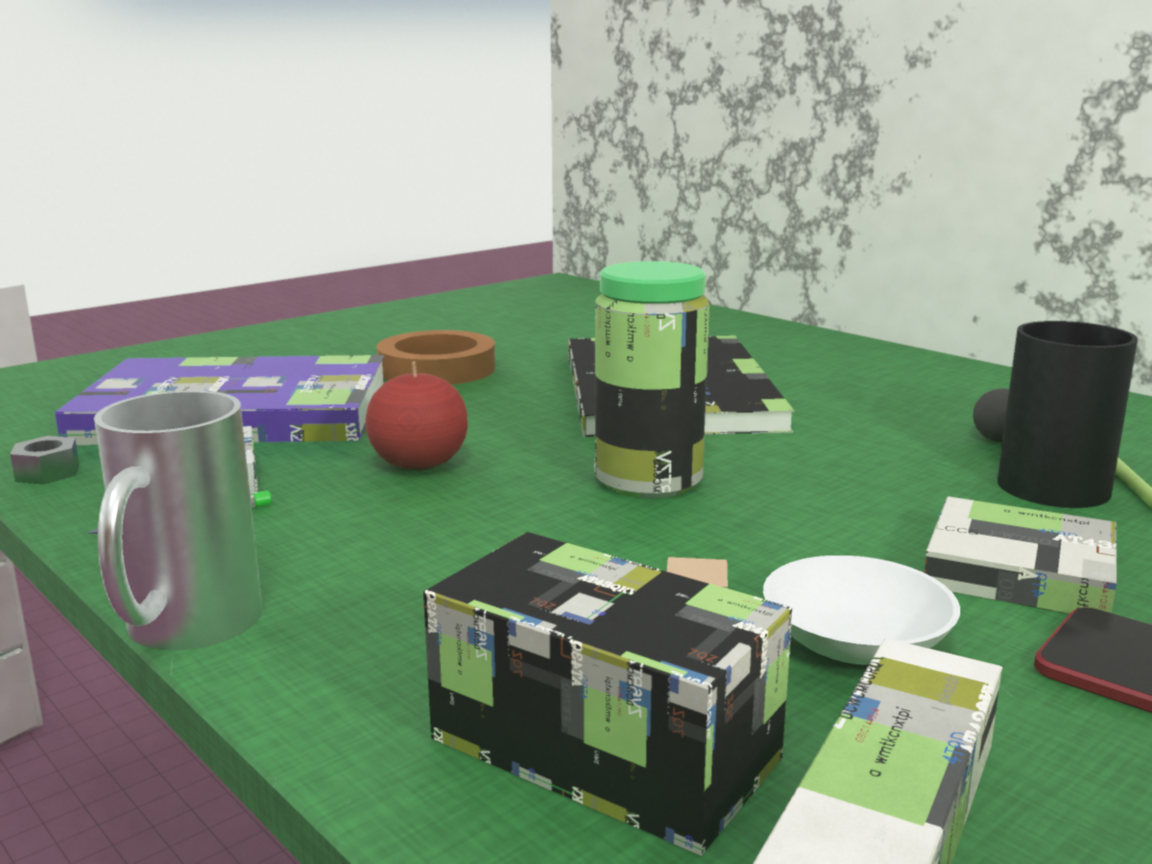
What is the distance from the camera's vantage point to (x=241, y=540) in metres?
0.543

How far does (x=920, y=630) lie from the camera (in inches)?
21.23

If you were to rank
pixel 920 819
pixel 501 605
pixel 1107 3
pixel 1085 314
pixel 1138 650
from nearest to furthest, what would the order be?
pixel 920 819 < pixel 501 605 < pixel 1138 650 < pixel 1107 3 < pixel 1085 314

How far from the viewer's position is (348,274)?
551.5 cm

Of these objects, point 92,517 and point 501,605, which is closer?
point 501,605

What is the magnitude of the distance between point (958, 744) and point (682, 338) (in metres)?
0.342

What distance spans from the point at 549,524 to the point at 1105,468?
1.163ft

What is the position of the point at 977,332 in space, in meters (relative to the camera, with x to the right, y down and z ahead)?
(0.379, -0.094, 1.034)

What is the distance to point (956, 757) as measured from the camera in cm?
38.8

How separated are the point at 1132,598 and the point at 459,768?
374mm

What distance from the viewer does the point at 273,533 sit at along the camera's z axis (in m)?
0.669

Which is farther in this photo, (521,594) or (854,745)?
(521,594)

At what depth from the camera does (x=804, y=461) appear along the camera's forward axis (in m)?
0.784

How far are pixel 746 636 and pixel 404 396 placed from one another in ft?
1.275

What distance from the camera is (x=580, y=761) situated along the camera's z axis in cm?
41.9

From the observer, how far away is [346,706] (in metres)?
0.491

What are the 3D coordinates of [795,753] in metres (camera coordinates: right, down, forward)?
(0.091, 0.134, 0.457)
